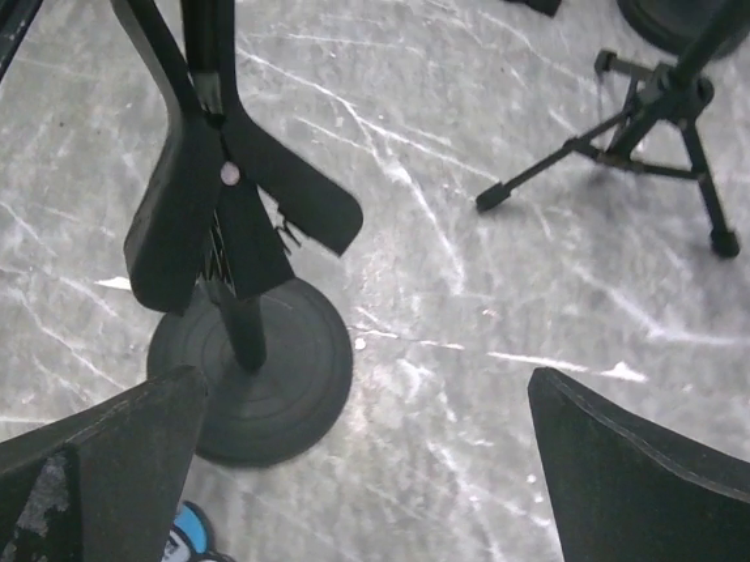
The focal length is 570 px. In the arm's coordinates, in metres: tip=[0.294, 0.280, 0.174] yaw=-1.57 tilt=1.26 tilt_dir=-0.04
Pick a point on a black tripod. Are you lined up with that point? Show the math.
Black tripod: pixel (668, 90)
Where the gripper would land, going straight down: (326, 464)
Offset right in the image: about 0.179 m
Offset up in the image: about 0.198 m
Image right, in the arm's axes = (cos(yaw), sin(yaw)) = (cos(-1.57), sin(-1.57)) = (0.001, -1.000)
Image up, in the arm's axes = (-sin(yaw), cos(yaw)) = (1.000, 0.001)
Move = offset right * image right + offset up * image up = 0.179 * (0.001, -1.000) + 0.198 * (1.000, 0.001) = (0.198, -0.179) m
Goal = tip + move = (0.294, 0.280) + (0.198, -0.179) = (0.492, 0.101) m
Length of the move = sqrt(0.198^2 + (-0.179)^2) = 0.267 m
Lined up (within 0.02 m)? 0.267 >= 0.02, so no
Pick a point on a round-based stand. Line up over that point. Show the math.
Round-based stand: pixel (275, 405)
Where the gripper would land, going straight down: (326, 464)
Offset right in the image: about -0.029 m
Offset up in the image: about 0.028 m
Image right, in the arm's axes = (cos(yaw), sin(yaw)) = (cos(-1.57), sin(-1.57)) = (0.001, -1.000)
Image up, in the arm's axes = (-sin(yaw), cos(yaw)) = (1.000, 0.001)
Move = offset right * image right + offset up * image up = -0.029 * (0.001, -1.000) + 0.028 * (1.000, 0.001) = (0.028, 0.029) m
Goal = tip + move = (0.294, 0.280) + (0.028, 0.029) = (0.322, 0.309) m
Length of the move = sqrt(0.028^2 + 0.029^2) = 0.040 m
Lined up before the move (within 0.02 m)? 0.040 >= 0.02, so no
